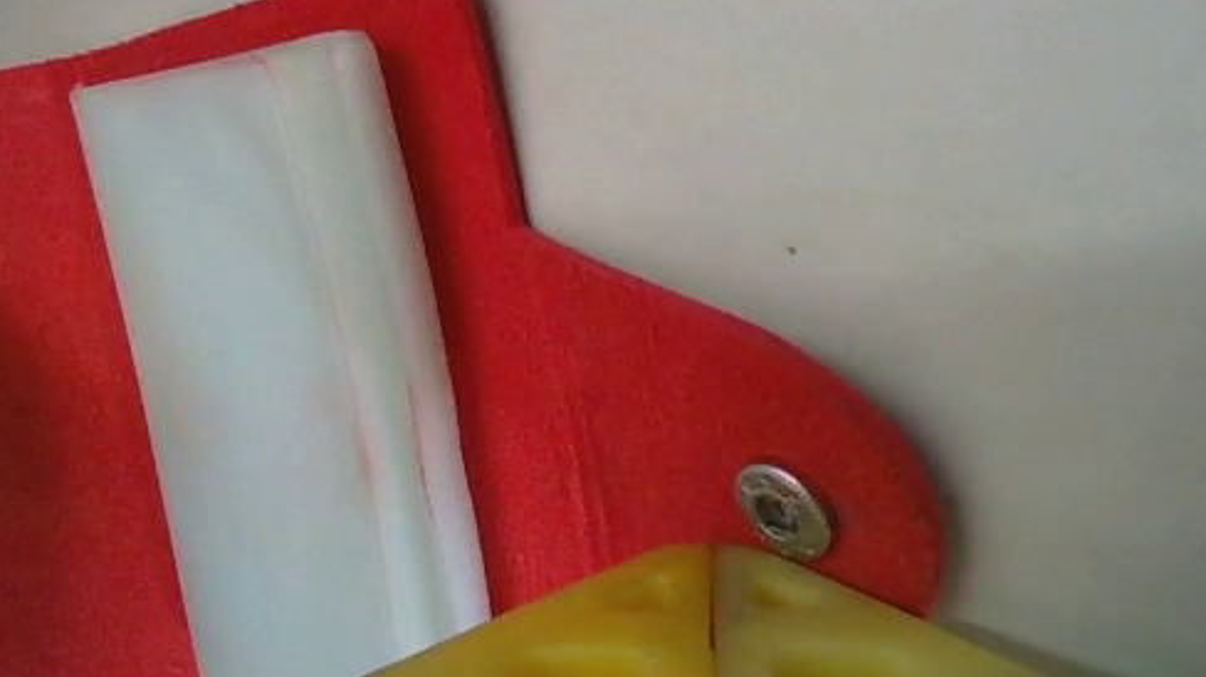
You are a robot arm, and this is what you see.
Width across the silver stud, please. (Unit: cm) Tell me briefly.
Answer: Something like 1.0 centimetres.
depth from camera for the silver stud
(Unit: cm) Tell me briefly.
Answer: About 8.7 centimetres from the camera.
